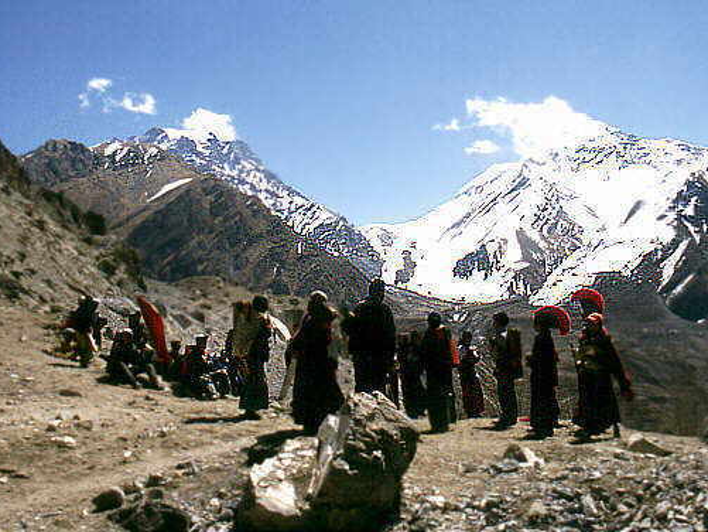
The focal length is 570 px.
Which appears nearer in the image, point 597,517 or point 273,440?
point 597,517

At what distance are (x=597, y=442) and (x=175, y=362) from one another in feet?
32.6

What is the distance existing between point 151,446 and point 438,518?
4455mm

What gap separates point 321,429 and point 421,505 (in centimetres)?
122

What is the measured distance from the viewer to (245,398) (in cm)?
959

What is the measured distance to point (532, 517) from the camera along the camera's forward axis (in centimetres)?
505

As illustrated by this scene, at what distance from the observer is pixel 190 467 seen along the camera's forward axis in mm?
6468

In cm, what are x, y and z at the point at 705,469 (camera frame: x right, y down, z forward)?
(320, 184, 506)

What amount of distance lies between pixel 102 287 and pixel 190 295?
2376cm

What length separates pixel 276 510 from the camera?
5.06 meters

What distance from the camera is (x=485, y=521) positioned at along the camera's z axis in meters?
5.20

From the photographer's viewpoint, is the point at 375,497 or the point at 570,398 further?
the point at 570,398

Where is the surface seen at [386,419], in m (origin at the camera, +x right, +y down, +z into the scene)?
(0.32, 1.51, 5.60)

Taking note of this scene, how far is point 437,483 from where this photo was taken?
604 centimetres

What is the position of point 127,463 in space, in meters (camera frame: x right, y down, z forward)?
(-2.89, 2.53, 7.48)

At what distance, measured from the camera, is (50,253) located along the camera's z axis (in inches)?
989

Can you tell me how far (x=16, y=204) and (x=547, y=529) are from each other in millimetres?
29188

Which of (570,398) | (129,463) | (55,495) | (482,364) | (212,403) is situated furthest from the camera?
(482,364)

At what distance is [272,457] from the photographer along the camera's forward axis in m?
5.83

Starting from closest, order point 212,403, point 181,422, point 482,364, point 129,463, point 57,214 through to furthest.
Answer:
1. point 129,463
2. point 181,422
3. point 212,403
4. point 57,214
5. point 482,364

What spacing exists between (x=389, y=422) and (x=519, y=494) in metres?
1.44

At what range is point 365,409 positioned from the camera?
555 cm
